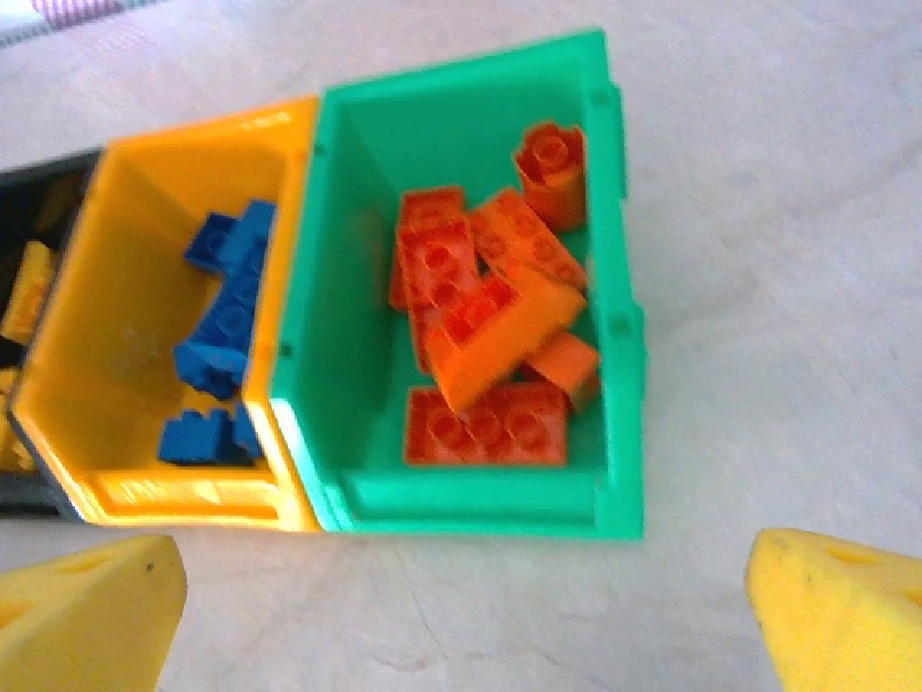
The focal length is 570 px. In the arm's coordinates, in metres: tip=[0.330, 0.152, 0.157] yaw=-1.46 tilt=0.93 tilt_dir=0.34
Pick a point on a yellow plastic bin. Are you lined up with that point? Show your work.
Yellow plastic bin: at (97, 392)
Going straight down, the gripper lands at: (570, 589)
Error right in the picture ≈ -0.195 m
Error up in the picture ≈ 0.081 m
Picture right, in the arm's axes = (cos(yaw), sin(yaw)) = (cos(-1.46), sin(-1.46)) = (0.111, -0.994)
Picture up, in the arm's axes = (-sin(yaw), cos(yaw)) = (0.994, 0.111)
Move = error right × picture right + error up × picture up = -0.195 × (0.111, -0.994) + 0.081 × (0.994, 0.111) = (0.059, 0.203) m
Goal = tip + move = (0.330, 0.152) + (0.059, 0.203) = (0.389, 0.355) m
Length of the move = √(0.059² + 0.203²) = 0.211 m
Lined up (within 0.02 m)? 0.211 ≥ 0.02, so no
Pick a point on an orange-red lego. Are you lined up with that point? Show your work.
Orange-red lego: at (516, 426)
Going straight down, the gripper lands at: (570, 589)
Error right in the picture ≈ -0.013 m
Error up in the picture ≈ 0.059 m
Picture right, in the arm's axes = (cos(yaw), sin(yaw)) = (cos(-1.46), sin(-1.46)) = (0.111, -0.994)
Picture up, in the arm's axes = (-sin(yaw), cos(yaw)) = (0.994, 0.111)
Move = error right × picture right + error up × picture up = -0.013 × (0.111, -0.994) + 0.059 × (0.994, 0.111) = (0.057, 0.019) m
Goal = tip + move = (0.330, 0.152) + (0.057, 0.019) = (0.387, 0.171) m
Length of the move = √(0.057² + 0.019²) = 0.060 m
Lined up (within 0.02 m)? 0.060 ≥ 0.02, so no
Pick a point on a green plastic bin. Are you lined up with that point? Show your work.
Green plastic bin: at (437, 126)
Going straight down, the gripper lands at: (570, 589)
Error right in the picture ≈ -0.033 m
Error up in the picture ≈ 0.184 m
Picture right, in the arm's axes = (cos(yaw), sin(yaw)) = (cos(-1.46), sin(-1.46)) = (0.111, -0.994)
Picture up, in the arm's axes = (-sin(yaw), cos(yaw)) = (0.994, 0.111)
Move = error right × picture right + error up × picture up = -0.033 × (0.111, -0.994) + 0.184 × (0.994, 0.111) = (0.179, 0.053) m
Goal = tip + move = (0.330, 0.152) + (0.179, 0.053) = (0.509, 0.205) m
Length of the move = √(0.179² + 0.053²) = 0.187 m
Lined up (within 0.02 m)? 0.187 ≥ 0.02, so no
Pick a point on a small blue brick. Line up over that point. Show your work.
Small blue brick: at (206, 245)
Going straight down, the gripper lands at: (570, 589)
Error right in the picture ≈ -0.171 m
Error up in the picture ≈ 0.169 m
Picture right, in the arm's axes = (cos(yaw), sin(yaw)) = (cos(-1.46), sin(-1.46)) = (0.111, -0.994)
Picture up, in the arm's axes = (-sin(yaw), cos(yaw)) = (0.994, 0.111)
Move = error right × picture right + error up × picture up = -0.171 × (0.111, -0.994) + 0.169 × (0.994, 0.111) = (0.149, 0.189) m
Goal = tip + move = (0.330, 0.152) + (0.149, 0.189) = (0.479, 0.341) m
Length of the move = √(0.149² + 0.189²) = 0.241 m
Lined up to begin with (within 0.02 m)? 0.241 ≥ 0.02, so no
